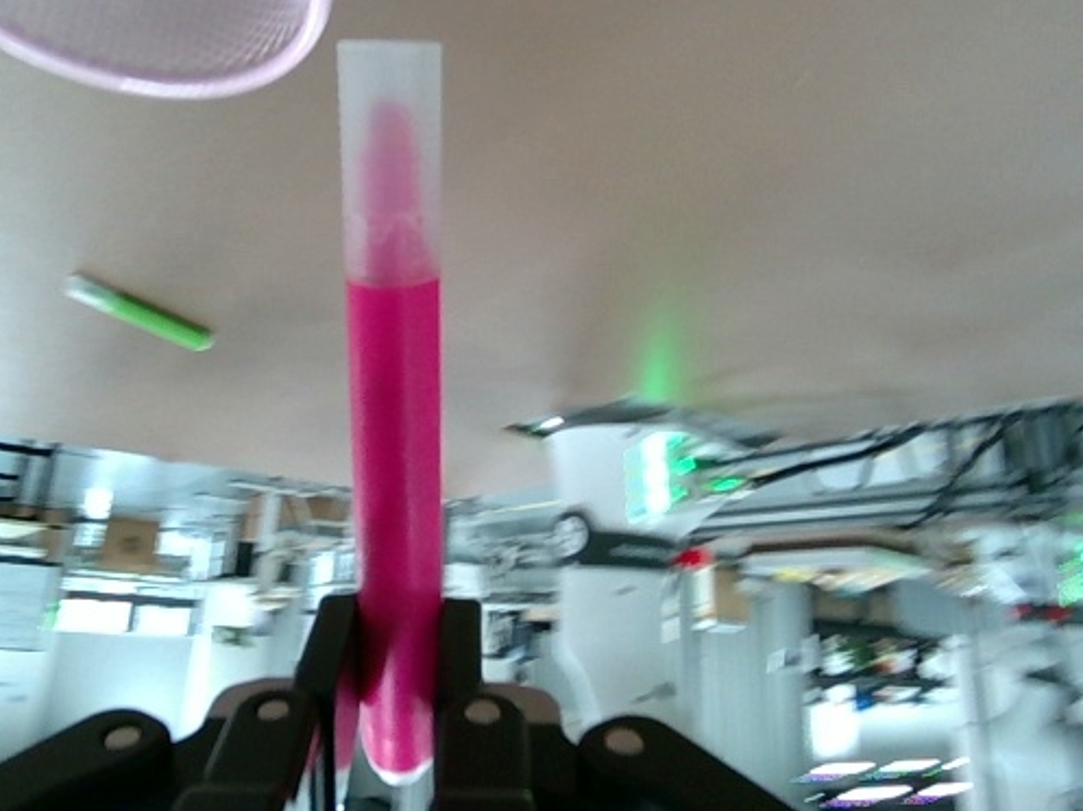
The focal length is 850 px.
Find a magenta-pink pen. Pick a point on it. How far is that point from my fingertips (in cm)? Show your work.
Where the fingertips would meet: at (405, 648), depth: about 16.4 cm
Magenta-pink pen: at (391, 81), depth: about 11.4 cm
Ahead = object depth - fingertip depth = 11.4 - 16.4 = -5.0 cm
Right of the fingertips: about 0.1 cm
Down from the fingertips: about -9.5 cm
Distance = sqrt(ahead^2 + right^2 + down^2) = sqrt((-5.0)^2 + 0.1^2 + (-9.5)^2) = 10.7 cm
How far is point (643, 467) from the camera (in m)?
0.829
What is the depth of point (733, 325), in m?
0.594
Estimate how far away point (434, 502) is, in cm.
13.7
